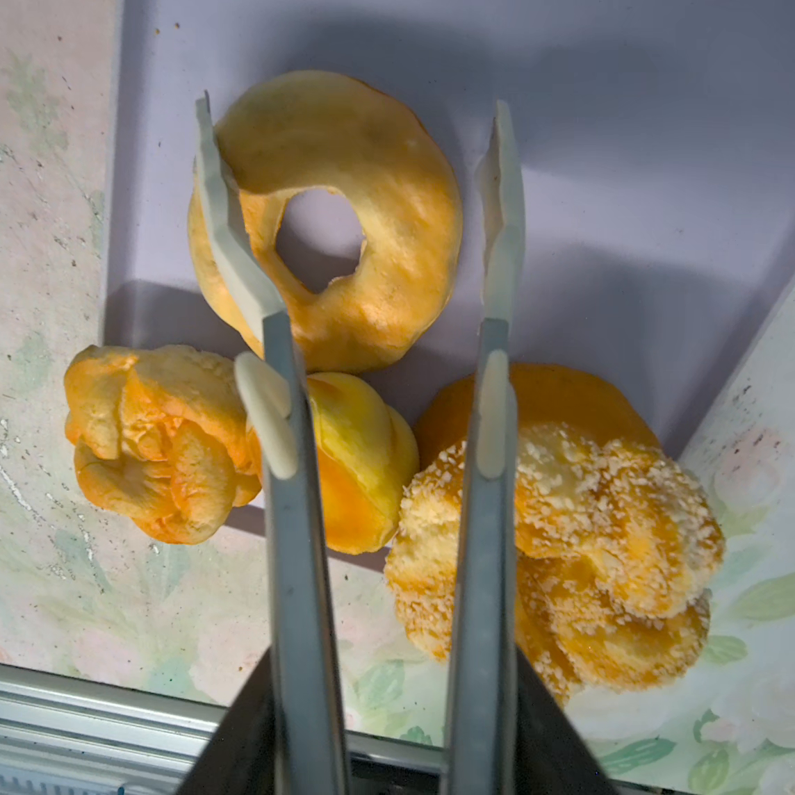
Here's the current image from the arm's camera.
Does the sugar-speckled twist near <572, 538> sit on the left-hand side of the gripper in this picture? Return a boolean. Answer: false
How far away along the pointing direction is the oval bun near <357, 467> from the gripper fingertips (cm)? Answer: 7.8 cm
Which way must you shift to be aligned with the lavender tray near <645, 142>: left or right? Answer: right
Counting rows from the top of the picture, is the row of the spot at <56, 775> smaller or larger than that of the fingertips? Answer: larger
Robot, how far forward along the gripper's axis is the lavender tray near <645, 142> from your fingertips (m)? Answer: 0.141 m
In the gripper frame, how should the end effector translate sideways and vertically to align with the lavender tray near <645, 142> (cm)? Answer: right 10.3 cm, up 8.8 cm
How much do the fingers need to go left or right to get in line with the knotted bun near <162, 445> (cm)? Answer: left 9.2 cm
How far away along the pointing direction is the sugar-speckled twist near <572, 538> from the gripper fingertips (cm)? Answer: 5.4 cm
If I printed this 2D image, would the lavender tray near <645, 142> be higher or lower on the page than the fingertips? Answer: higher
